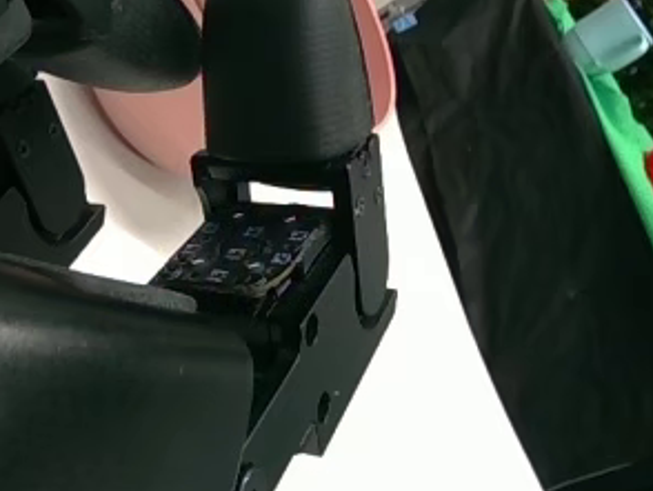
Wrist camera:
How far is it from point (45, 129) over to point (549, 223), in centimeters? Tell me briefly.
The distance of point (45, 129) from point (549, 223) is about 89.4 centimeters.
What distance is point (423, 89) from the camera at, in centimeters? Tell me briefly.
Along the camera's viewing axis, point (423, 89) is 112.0 centimeters out.
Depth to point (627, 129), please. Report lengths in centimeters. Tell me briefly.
The range from the camera to point (627, 129) is 102.8 centimeters.
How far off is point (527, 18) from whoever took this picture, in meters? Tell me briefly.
In camera coordinates, point (527, 18) has a depth of 1.076 meters.
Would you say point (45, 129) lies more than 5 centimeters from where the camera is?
Yes.
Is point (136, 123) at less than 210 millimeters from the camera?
No.
